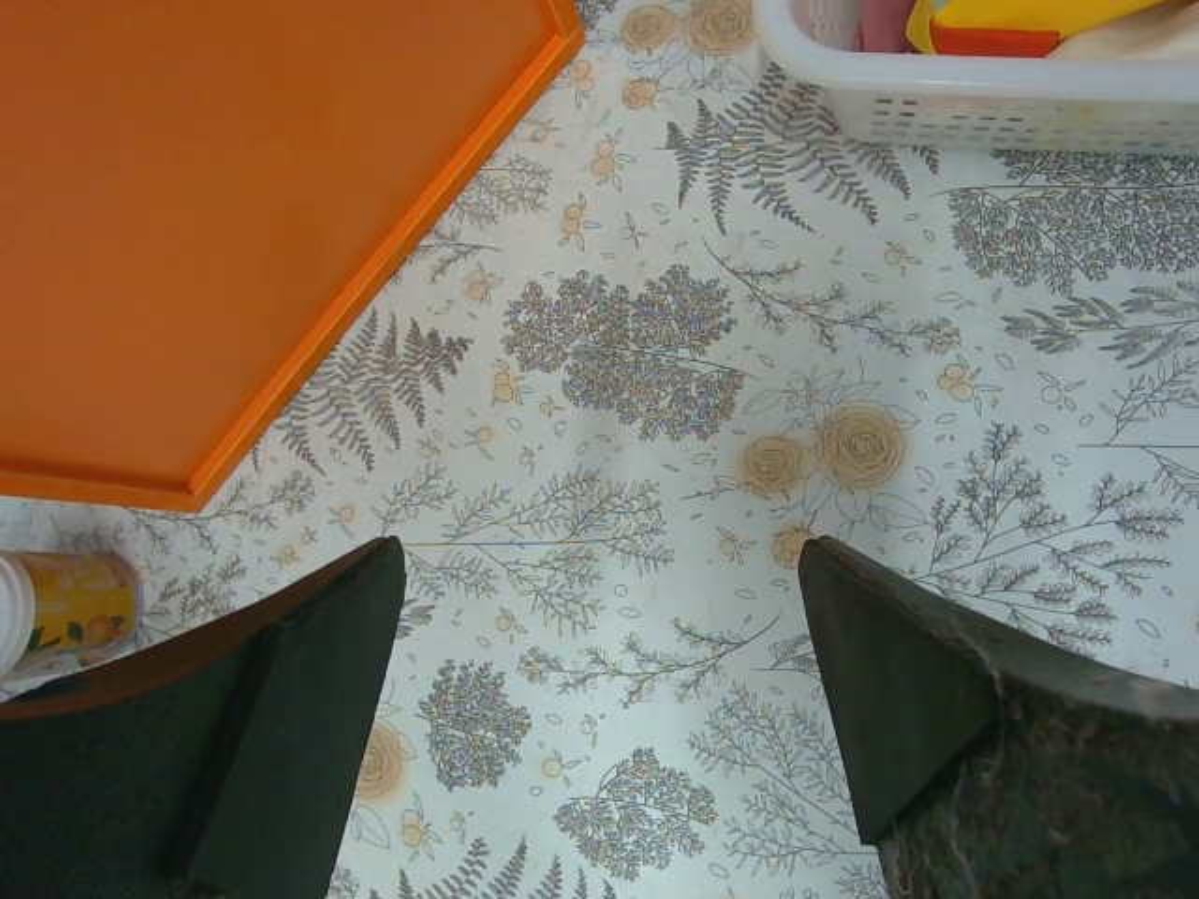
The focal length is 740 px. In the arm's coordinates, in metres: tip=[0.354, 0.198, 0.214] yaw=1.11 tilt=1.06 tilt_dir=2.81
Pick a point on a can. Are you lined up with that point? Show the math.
Can: at (68, 607)
Spot straight below the gripper: (712, 569)
Gap right in the picture ≈ -0.323 m
Gap up in the picture ≈ -0.017 m
Picture right, in the arm's axes = (cos(yaw), sin(yaw)) = (cos(1.11), sin(1.11)) = (0.445, 0.896)
Picture up, in the arm's axes = (-sin(yaw), cos(yaw)) = (-0.896, 0.445)
Move = gap right · picture right + gap up · picture up = -0.323 · (0.445, 0.896) + (-0.017) · (-0.896, 0.445) = (-0.129, -0.297) m
Target = tip + move = (0.354, 0.198) + (-0.129, -0.297) = (0.225, -0.099) m
Length of the move = √((-0.129)² + (-0.297)²) = 0.324 m
Lined up (within 0.02 m)? 0.324 ≥ 0.02, so no
